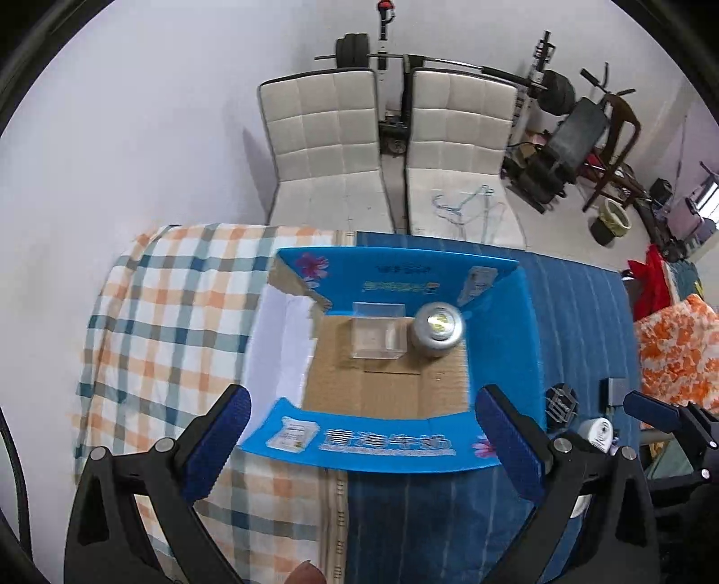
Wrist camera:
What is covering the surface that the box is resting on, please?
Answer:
It is covered with a checked cloth on the left and a dark blue cloth on the right.
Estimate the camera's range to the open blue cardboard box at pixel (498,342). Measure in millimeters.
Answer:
338
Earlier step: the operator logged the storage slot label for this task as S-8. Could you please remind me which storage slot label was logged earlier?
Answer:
The storage slot label logged earlier was S-8.
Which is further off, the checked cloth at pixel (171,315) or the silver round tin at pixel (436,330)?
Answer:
checked cloth
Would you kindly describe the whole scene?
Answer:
Dark gripper arms with blue pads reach over a table where an open blue cardboard box holds a clear plastic container and a round silver item. Behind the table are two white padded chairs, one with wire hangers on its seat. Further back there is a barbell with weights and other exercise equipment near a white wall.
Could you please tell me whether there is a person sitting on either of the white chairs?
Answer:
No, nobody is.
